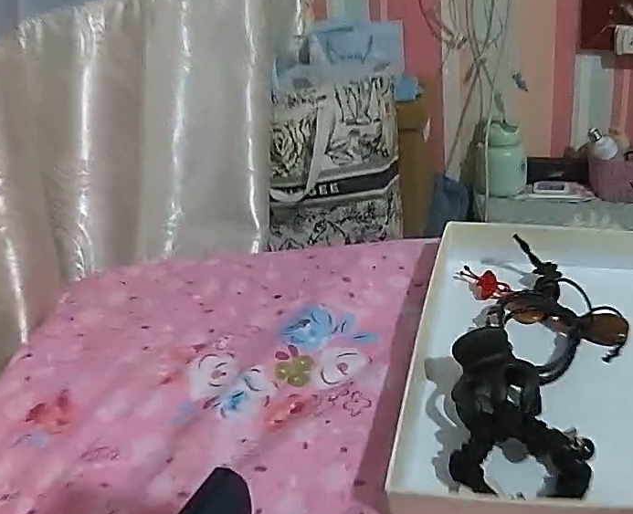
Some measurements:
The spot at pixel 240,126 appears at a camera distance of 0.68 m.
In camera coordinates, the spot at pixel 484,95 has a depth of 1.16 m.
The real-world distance between the spot at pixel 462,15 and the spot at pixel 243,379 is approximately 1.01 m.
The camera sees the spot at pixel 462,15 at a depth of 1.09 m.
The spot at pixel 256,109 appears at a camera distance of 0.68 m.
In this image, the depth of the spot at pixel 243,379 is roughly 0.33 m.
The range from the camera to the spot at pixel 516,209 is 1.11 m.
